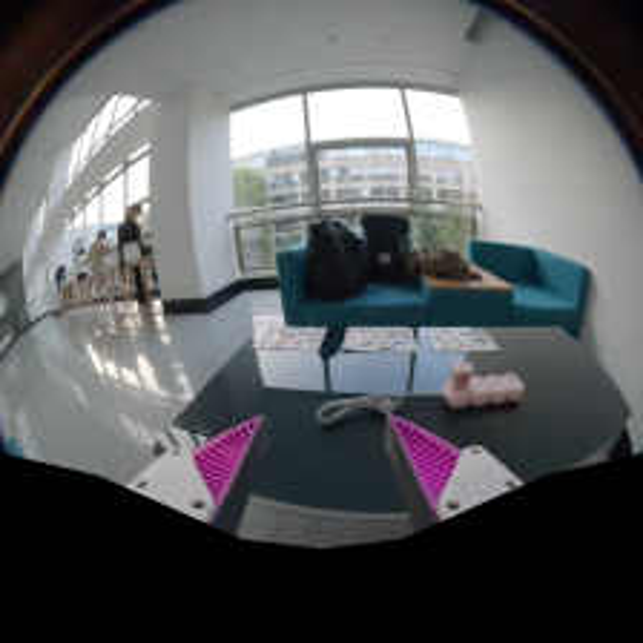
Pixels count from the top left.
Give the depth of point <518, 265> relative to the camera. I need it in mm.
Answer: Approximately 1433 millimeters
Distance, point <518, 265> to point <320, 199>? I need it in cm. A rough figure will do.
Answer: Approximately 252 centimeters
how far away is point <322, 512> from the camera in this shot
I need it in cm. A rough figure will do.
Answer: Approximately 27 centimeters
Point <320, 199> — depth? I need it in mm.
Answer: Approximately 3057 millimeters
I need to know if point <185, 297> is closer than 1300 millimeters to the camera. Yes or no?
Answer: No
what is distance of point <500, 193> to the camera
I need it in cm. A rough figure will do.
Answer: Approximately 183 centimeters
